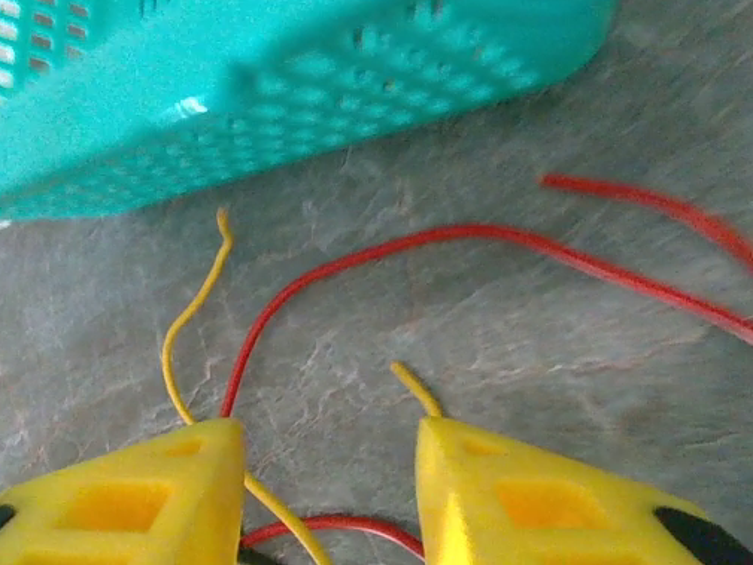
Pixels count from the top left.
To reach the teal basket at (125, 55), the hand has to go left.
